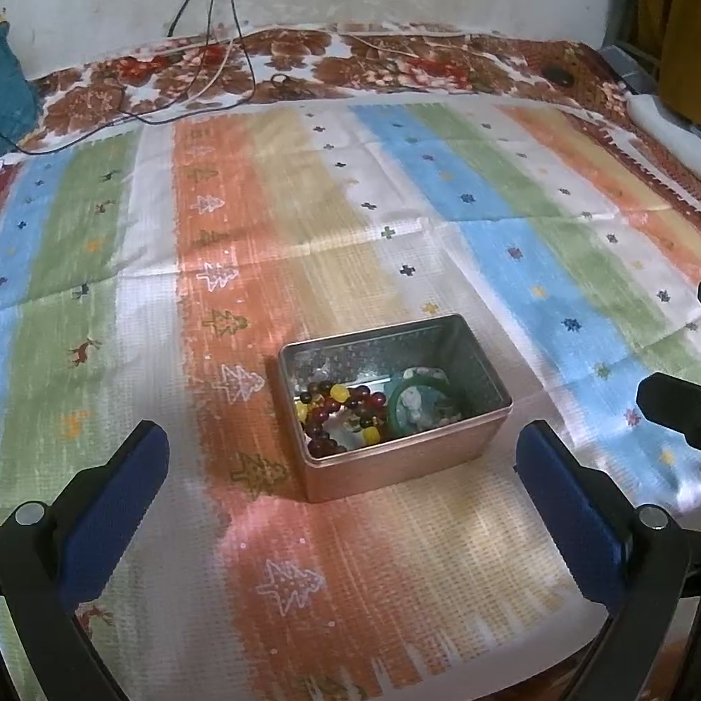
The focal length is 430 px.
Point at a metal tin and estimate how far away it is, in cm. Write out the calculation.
Position in the image: (445, 342)
Edge pixels: (376, 328), (415, 477)
Apparent span = √((415 − 376)² + (477 − 328)²) = 154 px
Real span ≈ 10.9 cm
Distance = focal length × real span / apparent span = 430 × 10.9 / 154 = 30.4 cm
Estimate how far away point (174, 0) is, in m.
0.784
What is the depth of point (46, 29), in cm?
71.2
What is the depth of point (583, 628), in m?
0.189
